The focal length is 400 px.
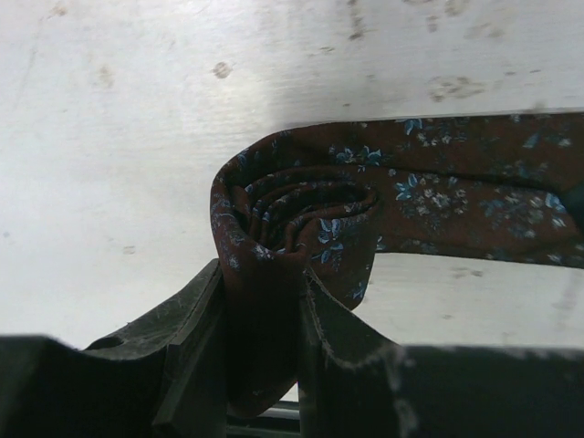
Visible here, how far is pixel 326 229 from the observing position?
15.2cm

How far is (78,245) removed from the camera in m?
0.246

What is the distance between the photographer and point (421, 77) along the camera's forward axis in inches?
6.63

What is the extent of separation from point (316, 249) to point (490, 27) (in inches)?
4.31

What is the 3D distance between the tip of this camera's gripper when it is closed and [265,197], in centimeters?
3.1

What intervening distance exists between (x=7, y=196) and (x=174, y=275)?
11.2 cm

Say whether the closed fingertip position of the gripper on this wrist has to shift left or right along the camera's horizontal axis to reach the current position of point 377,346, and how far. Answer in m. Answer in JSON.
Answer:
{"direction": "right", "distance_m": 0.027}

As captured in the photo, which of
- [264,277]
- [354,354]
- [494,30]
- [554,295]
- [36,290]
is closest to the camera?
[354,354]

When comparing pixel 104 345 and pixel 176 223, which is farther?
pixel 176 223

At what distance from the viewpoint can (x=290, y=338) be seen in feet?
0.405

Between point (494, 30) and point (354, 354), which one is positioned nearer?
point (354, 354)

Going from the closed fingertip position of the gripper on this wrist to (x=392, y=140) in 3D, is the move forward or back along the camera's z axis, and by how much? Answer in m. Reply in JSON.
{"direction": "forward", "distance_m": 0.029}

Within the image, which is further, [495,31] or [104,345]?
[495,31]

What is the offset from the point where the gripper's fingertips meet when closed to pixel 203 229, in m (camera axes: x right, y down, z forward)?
(-0.040, -0.013, 0.076)

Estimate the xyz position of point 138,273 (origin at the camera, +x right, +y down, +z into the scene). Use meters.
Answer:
(-0.100, 0.035, 0.251)

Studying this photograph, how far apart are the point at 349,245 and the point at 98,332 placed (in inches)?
8.88

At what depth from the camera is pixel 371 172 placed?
7.18 inches

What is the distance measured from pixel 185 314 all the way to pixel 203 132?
4.91 inches

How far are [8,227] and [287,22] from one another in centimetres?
21.8

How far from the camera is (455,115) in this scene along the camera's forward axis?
0.175 metres

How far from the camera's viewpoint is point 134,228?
232 mm

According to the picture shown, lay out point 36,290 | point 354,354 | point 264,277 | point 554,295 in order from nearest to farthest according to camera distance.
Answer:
1. point 354,354
2. point 264,277
3. point 554,295
4. point 36,290

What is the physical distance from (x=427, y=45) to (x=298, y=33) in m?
0.053

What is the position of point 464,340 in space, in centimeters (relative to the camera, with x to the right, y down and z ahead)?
(10.4, 7.4, 24.1)

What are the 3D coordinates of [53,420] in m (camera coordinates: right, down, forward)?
(-0.023, 0.019, 0.036)

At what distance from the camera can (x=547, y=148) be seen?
0.562 feet

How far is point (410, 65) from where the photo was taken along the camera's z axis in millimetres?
167
